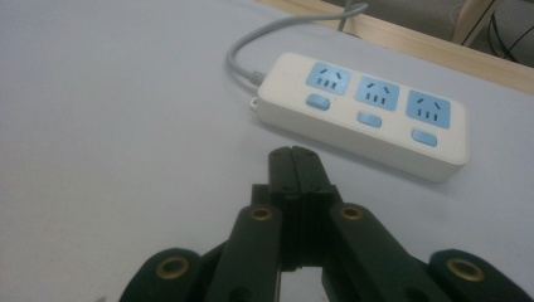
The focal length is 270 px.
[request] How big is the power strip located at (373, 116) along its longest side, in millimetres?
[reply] Around 163 mm.
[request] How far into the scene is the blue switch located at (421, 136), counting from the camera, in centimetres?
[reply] Around 20.4 cm.
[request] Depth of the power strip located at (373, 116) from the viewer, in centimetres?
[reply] Around 21.3 cm.
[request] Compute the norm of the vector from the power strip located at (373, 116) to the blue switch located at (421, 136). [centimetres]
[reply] Around 3.7 cm.
